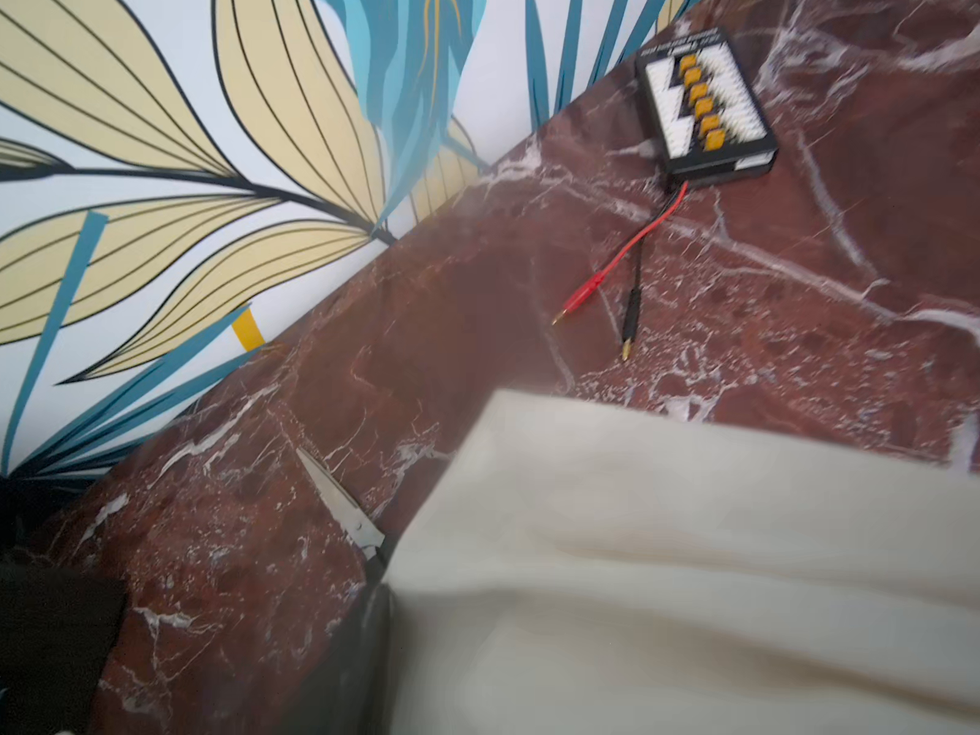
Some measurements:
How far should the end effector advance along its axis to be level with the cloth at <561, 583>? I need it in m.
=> 0.081 m
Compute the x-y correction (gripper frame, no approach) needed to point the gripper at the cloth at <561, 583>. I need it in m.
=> 0.055 m to the right; 0.104 m down
